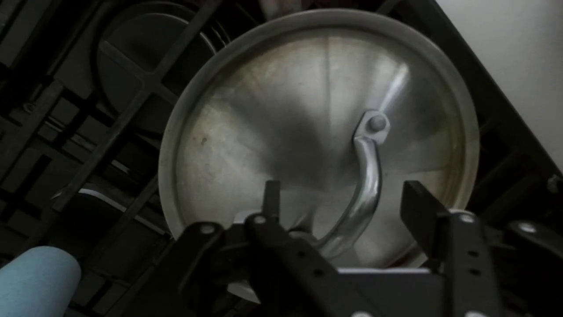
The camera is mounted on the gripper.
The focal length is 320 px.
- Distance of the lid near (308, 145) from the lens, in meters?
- 0.184 meters
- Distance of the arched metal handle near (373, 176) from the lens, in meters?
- 0.165 meters
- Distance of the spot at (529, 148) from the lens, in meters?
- 0.340 meters
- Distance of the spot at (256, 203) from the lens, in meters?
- 0.192 meters
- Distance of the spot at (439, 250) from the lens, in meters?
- 0.131 meters
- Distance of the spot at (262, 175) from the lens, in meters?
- 0.189 meters
